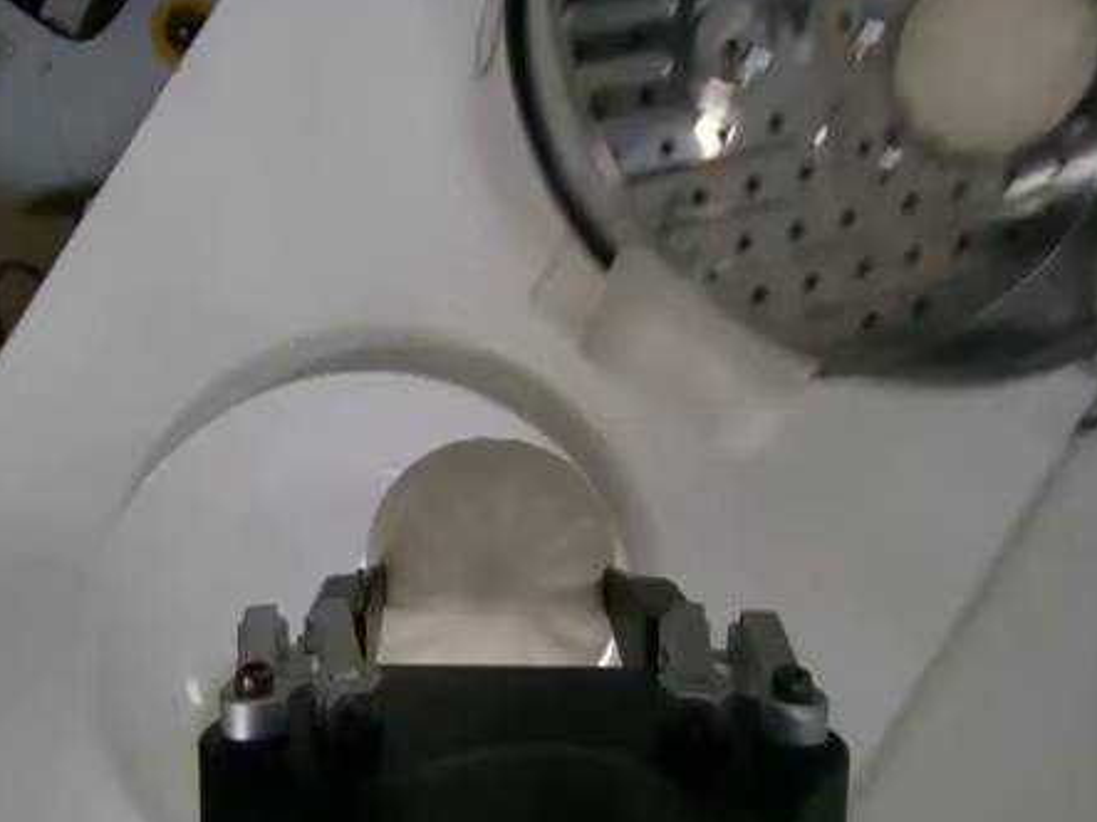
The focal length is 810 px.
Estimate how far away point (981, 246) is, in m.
0.355
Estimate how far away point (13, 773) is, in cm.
46.3
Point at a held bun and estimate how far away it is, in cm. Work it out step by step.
Location: (491, 555)
Opposite edges: (367, 552), (615, 552)
Span in the image = 615 − 367 = 248 px
True span ≈ 7.1 cm
Distance from the camera = focal length × true span / span in the image = 810 × 7.1 / 248 = 23.2 cm
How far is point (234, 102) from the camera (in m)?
0.453
